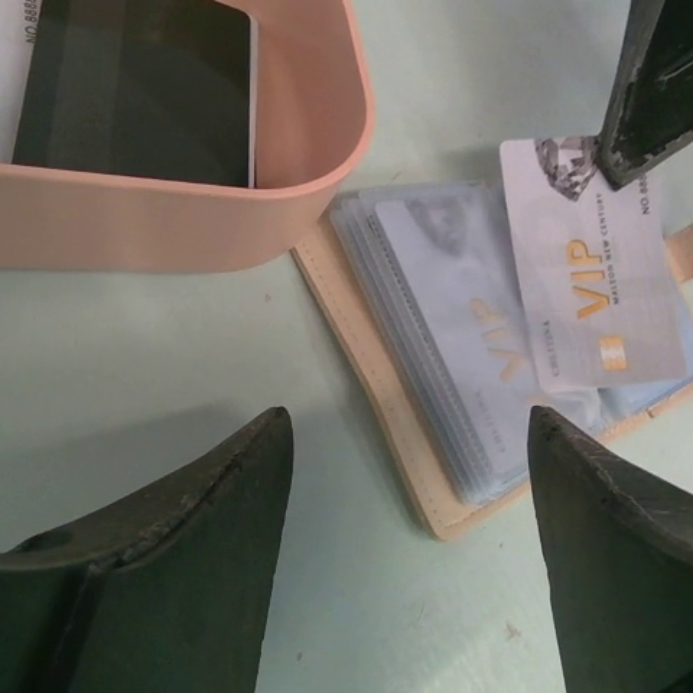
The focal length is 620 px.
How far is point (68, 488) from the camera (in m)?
0.134
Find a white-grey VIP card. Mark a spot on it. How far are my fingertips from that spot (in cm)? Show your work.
Where the fingertips would meet: pixel (409, 423), depth ≈ 14.9 cm
White-grey VIP card: pixel (598, 285), depth ≈ 21.0 cm
Ahead = object depth − fingertip depth = 21.0 − 14.9 = 6.1 cm
Right of the fingertips ≈ 6.3 cm
Down from the fingertips ≈ -3.9 cm
Straight-line distance = √(ahead² + right² + down²) = √(6.1² + 6.3² + (-3.9)²) = 9.6 cm
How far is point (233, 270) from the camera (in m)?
0.168
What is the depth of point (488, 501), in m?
0.172
